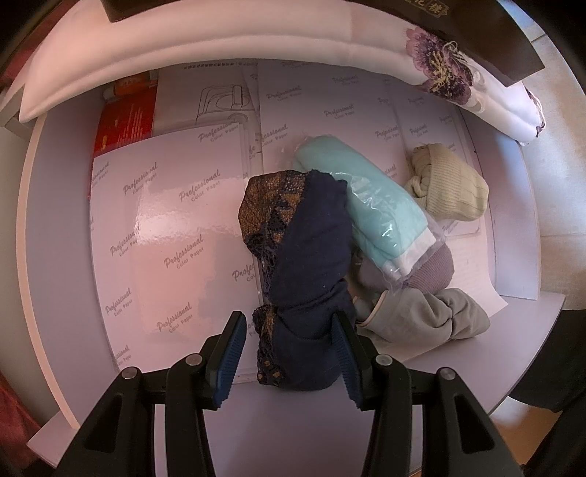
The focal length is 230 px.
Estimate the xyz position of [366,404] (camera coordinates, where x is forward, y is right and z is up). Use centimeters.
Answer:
(6.1, 2.6, -5.1)

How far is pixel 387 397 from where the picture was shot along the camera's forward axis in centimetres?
5.3

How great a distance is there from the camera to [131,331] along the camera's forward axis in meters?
0.17

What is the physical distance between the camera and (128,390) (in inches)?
2.00

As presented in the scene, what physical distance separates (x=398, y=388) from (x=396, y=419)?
1.3 cm

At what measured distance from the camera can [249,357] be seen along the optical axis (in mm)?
189

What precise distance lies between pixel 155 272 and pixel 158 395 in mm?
142

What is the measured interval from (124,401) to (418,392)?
0.10 m

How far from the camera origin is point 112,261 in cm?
16.6

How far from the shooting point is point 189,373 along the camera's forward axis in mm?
64

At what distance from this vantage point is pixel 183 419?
0.04 m

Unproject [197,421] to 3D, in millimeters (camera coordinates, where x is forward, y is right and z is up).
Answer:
(46, -26, -47)

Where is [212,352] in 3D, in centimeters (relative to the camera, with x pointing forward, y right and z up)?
(7.9, -3.0, -3.9)

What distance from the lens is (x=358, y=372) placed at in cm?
7.1

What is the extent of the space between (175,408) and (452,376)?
90 mm

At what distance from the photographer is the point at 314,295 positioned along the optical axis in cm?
12.0
